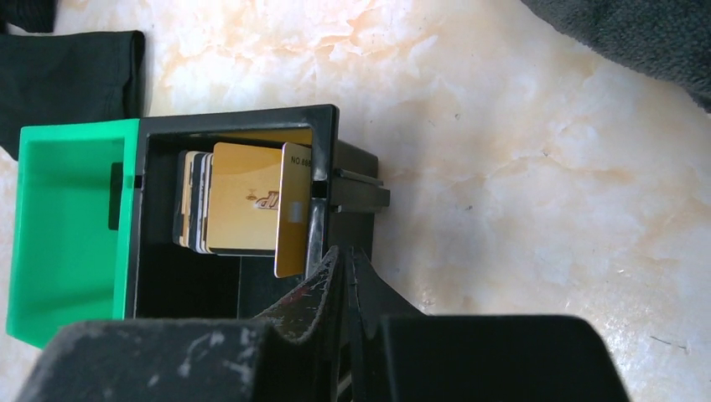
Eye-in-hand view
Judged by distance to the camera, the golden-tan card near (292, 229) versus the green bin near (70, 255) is closer.
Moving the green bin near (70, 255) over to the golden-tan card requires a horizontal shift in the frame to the right.
